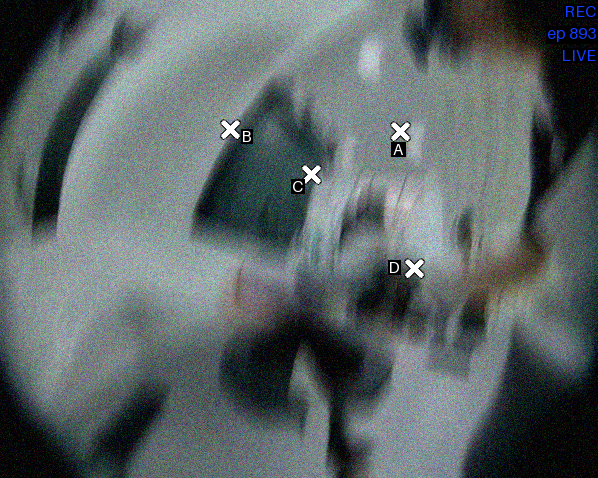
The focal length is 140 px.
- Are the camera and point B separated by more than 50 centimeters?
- no
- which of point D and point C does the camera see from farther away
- point C
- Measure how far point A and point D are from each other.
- 607.8 centimeters
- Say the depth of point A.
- 354.6 centimeters
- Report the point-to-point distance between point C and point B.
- 42.4 centimeters
